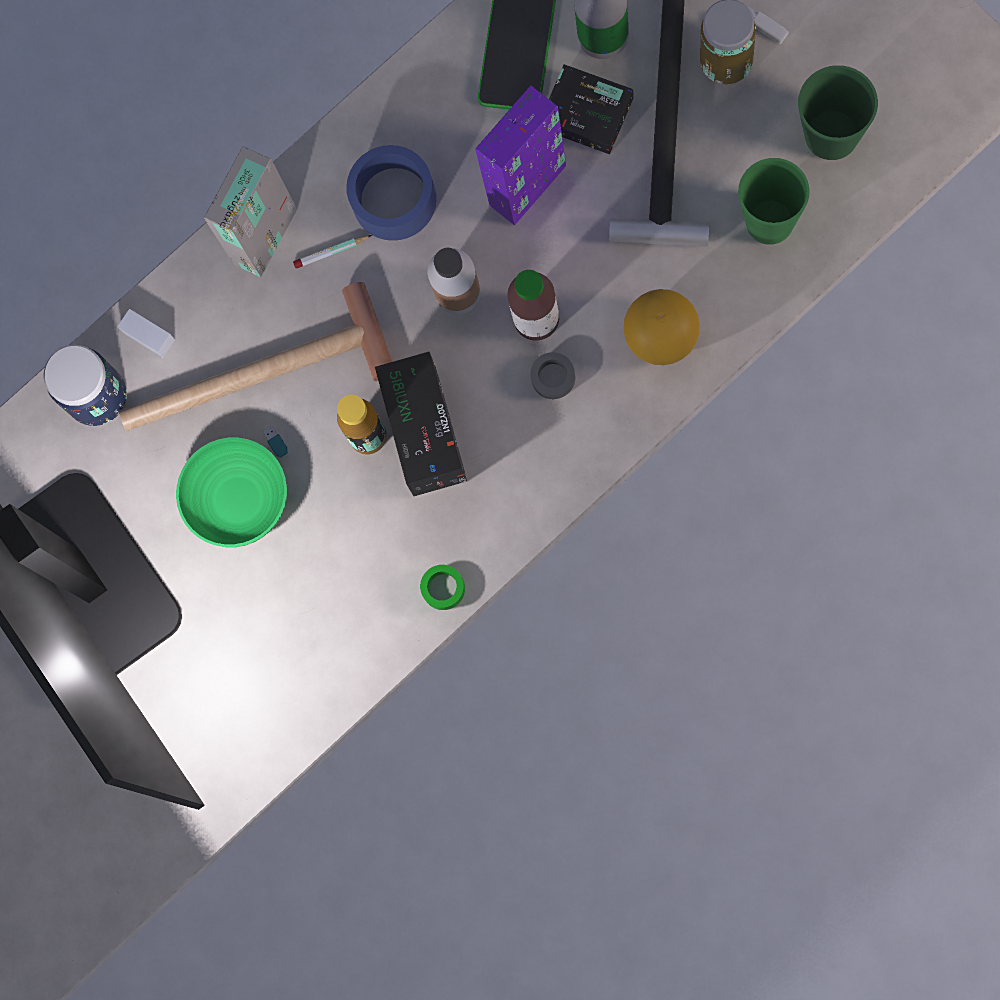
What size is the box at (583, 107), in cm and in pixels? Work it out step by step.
Real size ~ 8.7 cm
Opposite edges: (550, 95), (622, 122)
Size in pixels = sqrt((622 - 550)**2 + (122 - 95)**2) = 77 px
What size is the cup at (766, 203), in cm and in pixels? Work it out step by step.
Real size ~ 9.1 cm
Opposite edges: (751, 235), (788, 161)
Size in pixels = sqrt((788 - 751)**2 + (235 - 161)**2) = 83 px
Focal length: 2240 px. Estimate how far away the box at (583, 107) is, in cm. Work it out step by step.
Depth = focal length * real size / size in pixels = 2240 * 8.7 / 77 = 253.1 cm
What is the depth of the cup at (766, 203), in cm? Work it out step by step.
Depth = focal length * real size / size in pixels = 2240 * 9.1 / 83 = 245.6 cm
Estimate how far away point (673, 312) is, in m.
2.413
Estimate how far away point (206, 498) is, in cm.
248.4
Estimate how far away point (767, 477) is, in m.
3.325
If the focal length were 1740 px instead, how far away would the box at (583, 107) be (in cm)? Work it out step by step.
Depth = focal length * real size / size in pixels = 1740 * 8.7 / 77 = 196.6 cm
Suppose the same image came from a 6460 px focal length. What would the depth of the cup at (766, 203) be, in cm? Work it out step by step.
Depth = focal length * real size / size in pixels = 6460 * 9.1 / 83 = 708.3 cm
